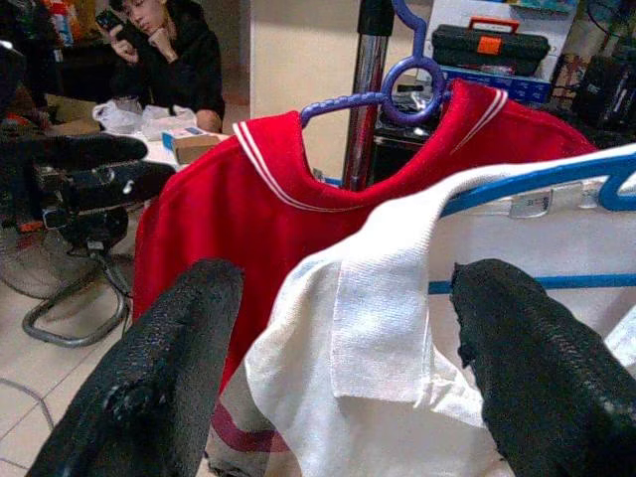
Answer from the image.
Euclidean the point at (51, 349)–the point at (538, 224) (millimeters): 1304
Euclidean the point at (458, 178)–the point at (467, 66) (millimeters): 974
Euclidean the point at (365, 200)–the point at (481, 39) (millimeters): 935
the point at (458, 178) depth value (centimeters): 18.4
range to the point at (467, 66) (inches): 39.8
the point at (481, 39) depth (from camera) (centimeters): 97.7
